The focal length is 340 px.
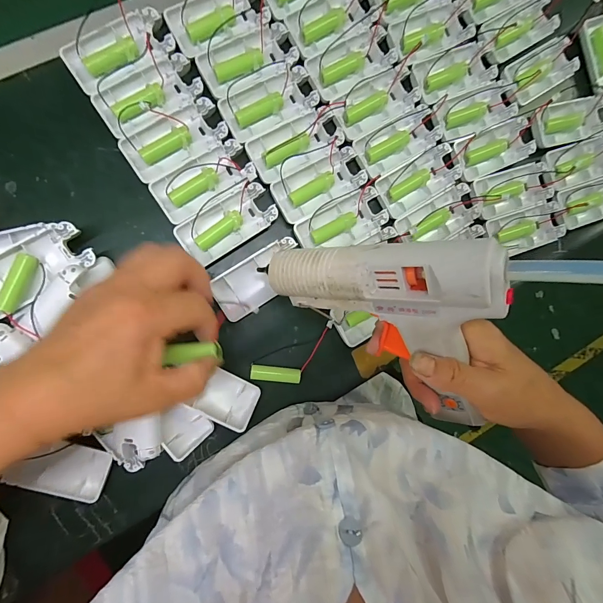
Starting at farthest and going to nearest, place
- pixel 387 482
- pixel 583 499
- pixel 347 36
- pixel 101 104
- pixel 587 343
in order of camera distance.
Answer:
pixel 587 343, pixel 347 36, pixel 101 104, pixel 583 499, pixel 387 482

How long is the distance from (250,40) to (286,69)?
0.042 m

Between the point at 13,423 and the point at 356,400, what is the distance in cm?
31.3

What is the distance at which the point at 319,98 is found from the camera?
0.340 meters

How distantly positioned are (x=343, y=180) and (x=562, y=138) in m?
0.251

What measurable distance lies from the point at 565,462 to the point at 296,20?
0.454 m

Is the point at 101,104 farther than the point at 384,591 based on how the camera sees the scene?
Yes

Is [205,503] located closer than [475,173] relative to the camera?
Yes

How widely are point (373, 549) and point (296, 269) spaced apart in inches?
7.26

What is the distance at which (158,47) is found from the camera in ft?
1.035

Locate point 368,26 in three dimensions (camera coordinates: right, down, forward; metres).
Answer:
(0.067, -0.275, 0.346)

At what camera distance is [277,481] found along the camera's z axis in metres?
0.215

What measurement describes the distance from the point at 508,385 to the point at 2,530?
42.0 cm

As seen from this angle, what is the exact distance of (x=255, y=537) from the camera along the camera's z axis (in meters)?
0.196

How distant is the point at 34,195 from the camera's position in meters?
0.307

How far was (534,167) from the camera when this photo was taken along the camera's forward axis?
0.376m

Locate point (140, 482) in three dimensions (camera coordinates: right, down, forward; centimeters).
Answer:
(-15.6, 17.5, 32.2)

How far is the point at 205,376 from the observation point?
0.228m

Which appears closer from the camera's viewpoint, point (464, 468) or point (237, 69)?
point (464, 468)

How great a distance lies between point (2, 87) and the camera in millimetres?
302

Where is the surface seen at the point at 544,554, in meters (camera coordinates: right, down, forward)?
(0.135, 0.141, 0.189)

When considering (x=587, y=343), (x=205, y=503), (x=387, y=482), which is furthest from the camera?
(x=587, y=343)

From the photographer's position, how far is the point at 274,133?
13.33 inches
